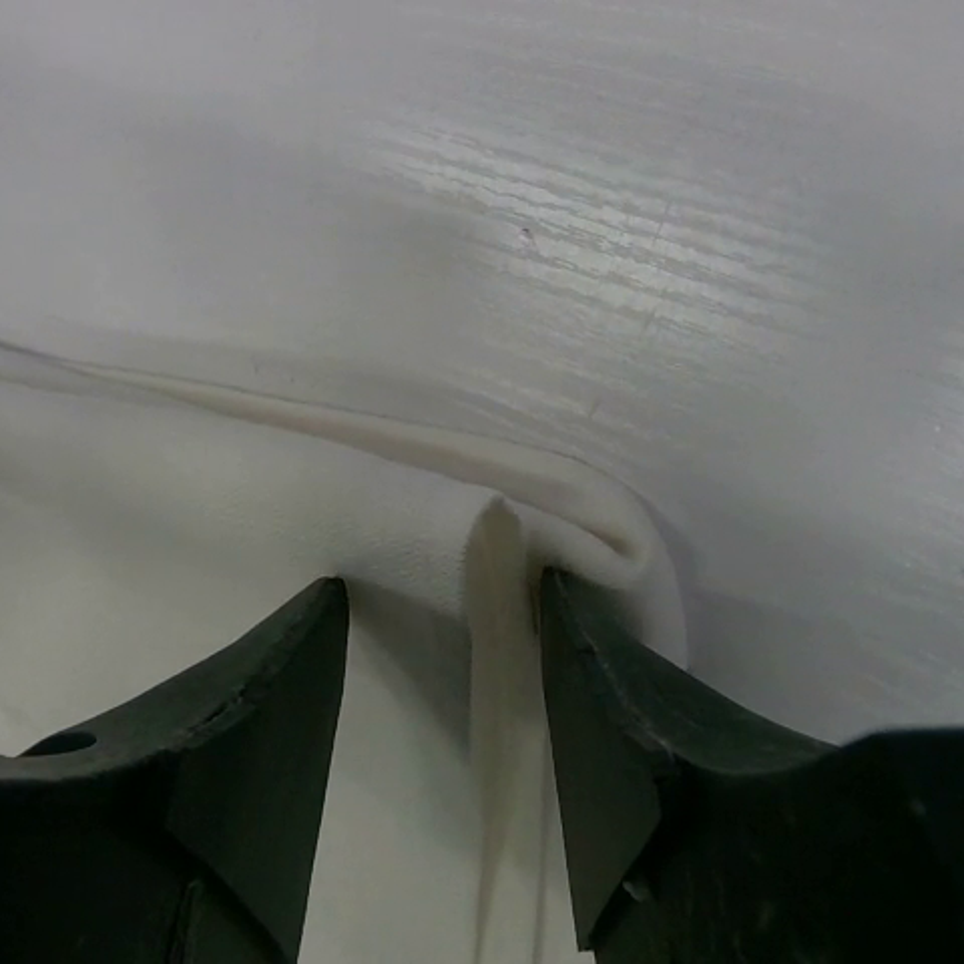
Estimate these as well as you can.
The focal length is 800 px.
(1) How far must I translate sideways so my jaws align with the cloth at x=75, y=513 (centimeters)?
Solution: Maybe 9.3 cm to the left.
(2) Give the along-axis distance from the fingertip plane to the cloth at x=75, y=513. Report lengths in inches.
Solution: Around 1.6 in to go.
